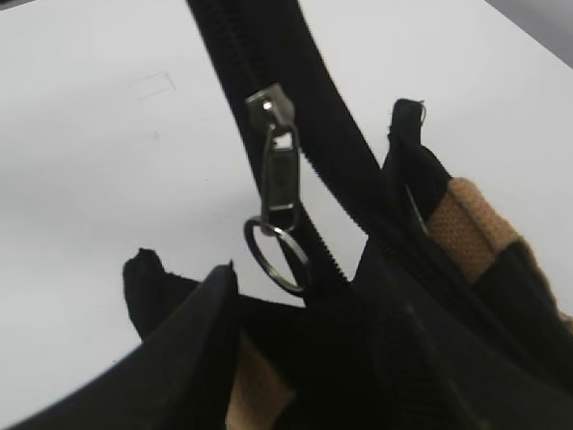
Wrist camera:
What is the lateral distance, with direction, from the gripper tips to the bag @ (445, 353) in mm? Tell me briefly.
23 mm right, more or less.
